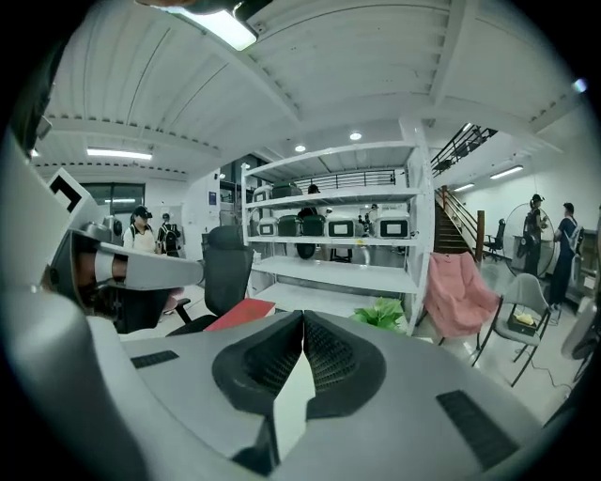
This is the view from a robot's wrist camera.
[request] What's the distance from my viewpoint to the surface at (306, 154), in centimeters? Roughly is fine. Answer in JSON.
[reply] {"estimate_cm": 128}
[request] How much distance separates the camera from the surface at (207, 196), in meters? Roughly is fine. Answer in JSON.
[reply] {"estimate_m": 3.95}
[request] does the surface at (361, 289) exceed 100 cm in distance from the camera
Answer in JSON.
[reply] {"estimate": true}
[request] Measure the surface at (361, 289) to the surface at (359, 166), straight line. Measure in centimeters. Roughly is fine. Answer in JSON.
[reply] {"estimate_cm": 163}
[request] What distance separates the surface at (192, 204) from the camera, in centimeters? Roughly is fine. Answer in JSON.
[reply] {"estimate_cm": 351}
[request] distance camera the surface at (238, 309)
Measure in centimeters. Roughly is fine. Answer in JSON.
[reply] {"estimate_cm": 55}
